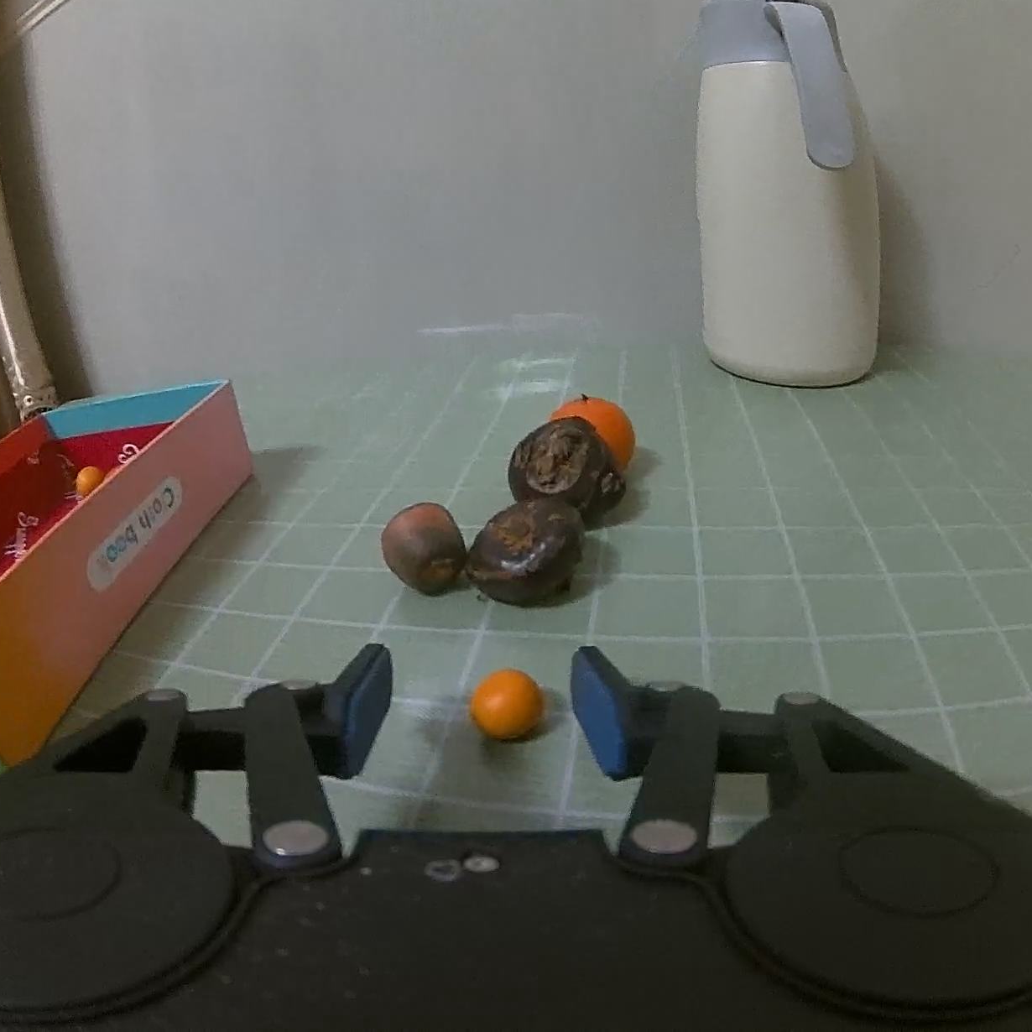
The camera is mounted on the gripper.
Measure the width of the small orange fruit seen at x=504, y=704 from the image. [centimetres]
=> 1.9cm.
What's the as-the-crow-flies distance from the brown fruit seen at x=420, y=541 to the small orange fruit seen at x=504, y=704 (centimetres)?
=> 7.5cm.
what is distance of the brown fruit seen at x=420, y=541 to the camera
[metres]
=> 0.213m.
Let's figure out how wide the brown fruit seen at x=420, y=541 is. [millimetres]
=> 28mm.
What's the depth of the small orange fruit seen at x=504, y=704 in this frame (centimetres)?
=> 15.5cm.
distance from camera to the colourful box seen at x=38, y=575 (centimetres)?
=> 17.5cm.
